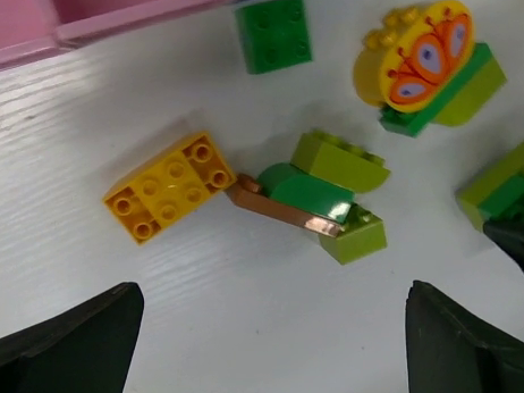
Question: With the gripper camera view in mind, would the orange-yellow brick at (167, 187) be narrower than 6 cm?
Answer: yes

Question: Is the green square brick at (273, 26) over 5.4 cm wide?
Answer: no

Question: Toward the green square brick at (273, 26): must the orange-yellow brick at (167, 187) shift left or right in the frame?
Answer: right

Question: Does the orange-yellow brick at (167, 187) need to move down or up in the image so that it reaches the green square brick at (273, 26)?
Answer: up

